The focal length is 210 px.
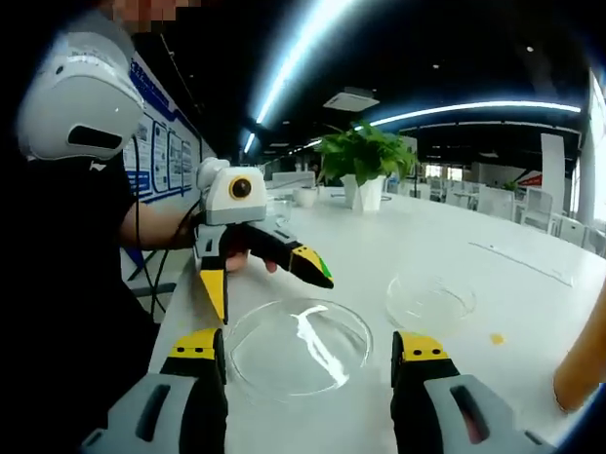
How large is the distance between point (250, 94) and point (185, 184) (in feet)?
8.152

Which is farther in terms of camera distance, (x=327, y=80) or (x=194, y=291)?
(x=327, y=80)

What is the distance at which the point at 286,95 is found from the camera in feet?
12.542

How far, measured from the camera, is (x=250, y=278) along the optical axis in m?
0.272

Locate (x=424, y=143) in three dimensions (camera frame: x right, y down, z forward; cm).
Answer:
(326.5, -230.6, 456.0)

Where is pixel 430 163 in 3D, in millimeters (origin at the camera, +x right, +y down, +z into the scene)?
(3371, -1742, 4548)

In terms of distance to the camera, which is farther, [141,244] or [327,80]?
[327,80]

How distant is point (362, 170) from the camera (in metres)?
0.633

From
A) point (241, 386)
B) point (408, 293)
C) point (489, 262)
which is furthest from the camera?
point (489, 262)

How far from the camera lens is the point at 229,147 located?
569.3 cm

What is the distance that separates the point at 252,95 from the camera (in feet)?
12.400

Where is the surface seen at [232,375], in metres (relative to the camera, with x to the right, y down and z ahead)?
(-0.053, 0.107, 0.115)

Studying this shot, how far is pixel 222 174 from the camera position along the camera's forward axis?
8.34 inches

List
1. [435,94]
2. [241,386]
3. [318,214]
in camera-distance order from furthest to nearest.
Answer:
[435,94], [318,214], [241,386]

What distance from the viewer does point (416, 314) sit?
0.174 m

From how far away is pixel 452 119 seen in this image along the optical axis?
348.4 cm

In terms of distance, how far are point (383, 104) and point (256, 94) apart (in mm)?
2813

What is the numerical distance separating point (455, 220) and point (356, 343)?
0.649 metres

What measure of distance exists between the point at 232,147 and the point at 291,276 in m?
6.329

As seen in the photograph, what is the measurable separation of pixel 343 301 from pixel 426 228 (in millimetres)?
409

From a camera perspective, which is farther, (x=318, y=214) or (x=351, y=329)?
(x=318, y=214)

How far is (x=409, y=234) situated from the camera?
44.0 centimetres

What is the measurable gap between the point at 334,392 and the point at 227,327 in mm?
114
